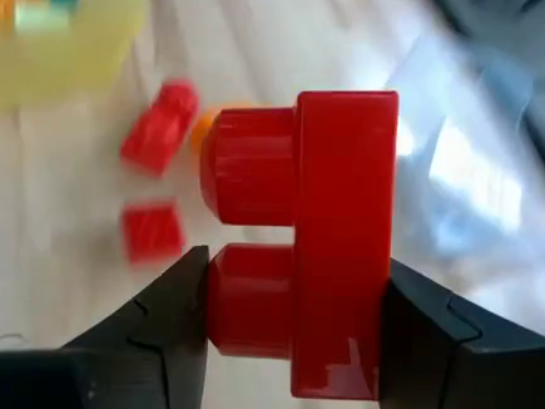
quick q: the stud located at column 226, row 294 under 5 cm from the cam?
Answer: no
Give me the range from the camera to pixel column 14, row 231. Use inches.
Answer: 8.7 in
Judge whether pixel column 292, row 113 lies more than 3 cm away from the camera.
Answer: yes
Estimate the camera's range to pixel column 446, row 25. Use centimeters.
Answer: 58.0 cm
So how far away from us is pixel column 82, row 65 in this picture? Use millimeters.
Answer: 262 mm
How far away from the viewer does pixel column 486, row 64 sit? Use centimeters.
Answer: 39.4 cm
